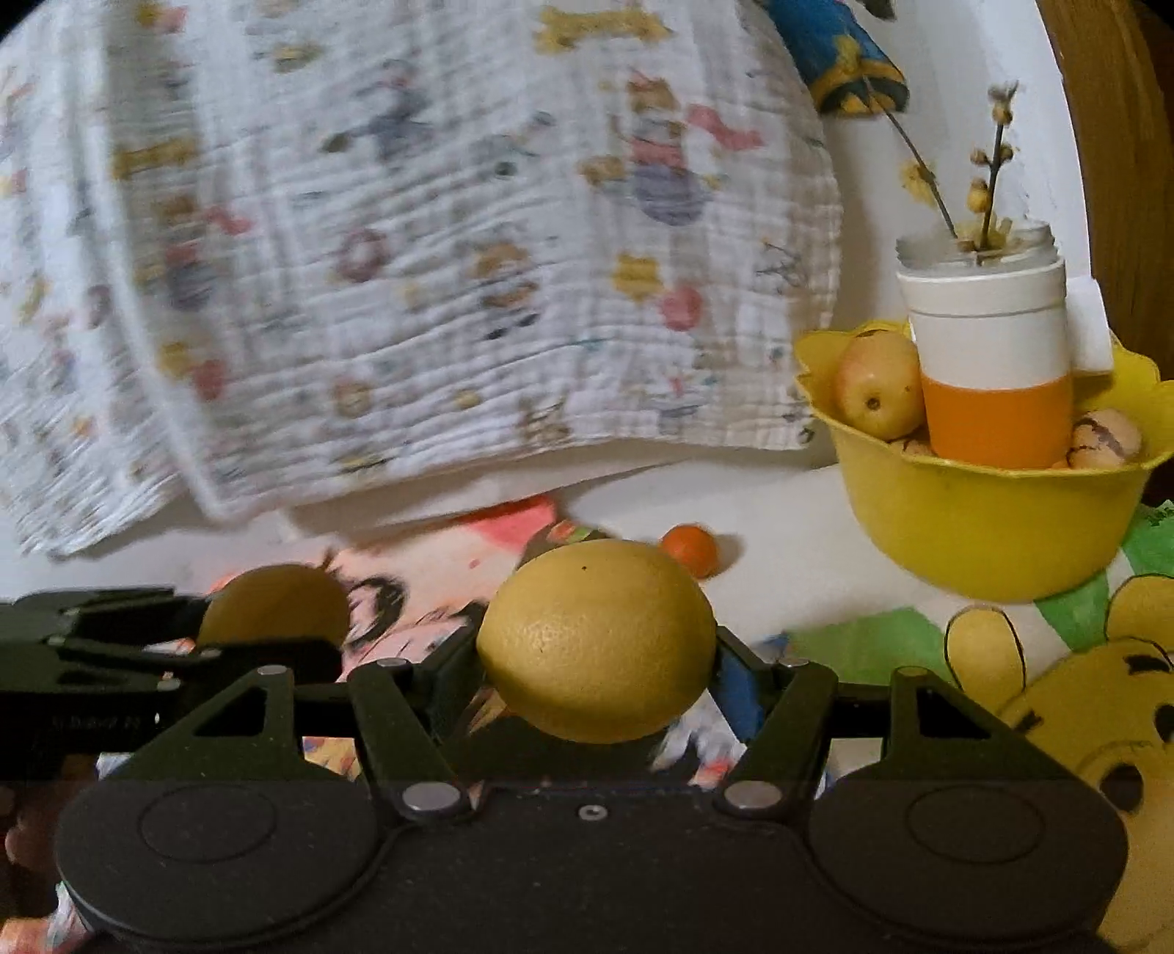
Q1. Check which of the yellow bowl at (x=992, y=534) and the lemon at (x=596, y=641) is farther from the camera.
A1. Of the yellow bowl at (x=992, y=534) and the lemon at (x=596, y=641), the one with the larger depth is the yellow bowl.

